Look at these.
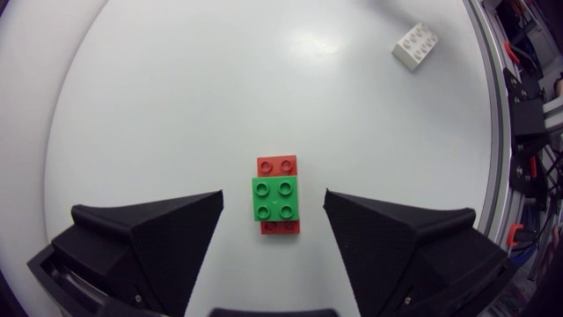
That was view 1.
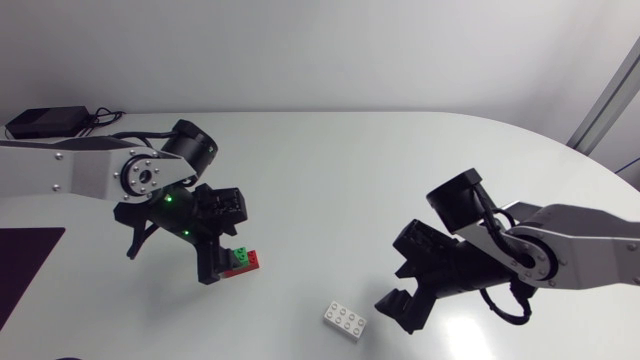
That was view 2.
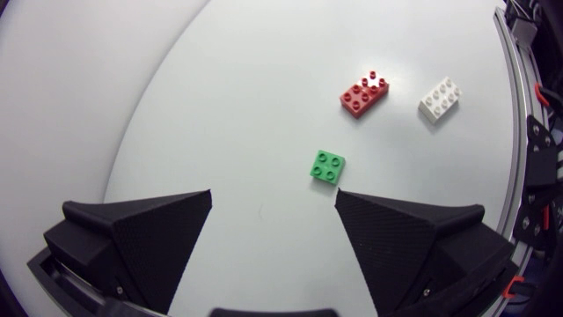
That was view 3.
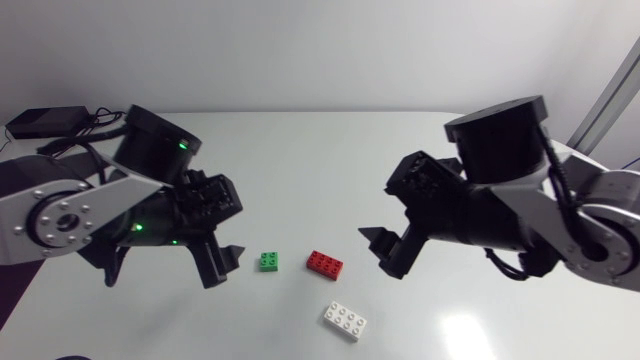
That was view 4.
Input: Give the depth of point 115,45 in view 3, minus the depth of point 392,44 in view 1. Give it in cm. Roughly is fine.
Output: 24cm
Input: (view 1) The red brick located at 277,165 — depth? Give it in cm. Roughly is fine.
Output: 15cm
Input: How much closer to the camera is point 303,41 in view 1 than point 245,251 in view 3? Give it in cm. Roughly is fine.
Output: 5cm
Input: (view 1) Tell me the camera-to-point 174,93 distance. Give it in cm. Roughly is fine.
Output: 20cm
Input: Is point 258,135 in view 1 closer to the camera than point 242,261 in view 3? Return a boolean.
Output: true
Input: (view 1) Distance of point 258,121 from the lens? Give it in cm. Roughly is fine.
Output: 18cm
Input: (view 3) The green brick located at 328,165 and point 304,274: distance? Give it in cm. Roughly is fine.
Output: 14cm
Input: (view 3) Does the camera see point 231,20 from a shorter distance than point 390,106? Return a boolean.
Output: false
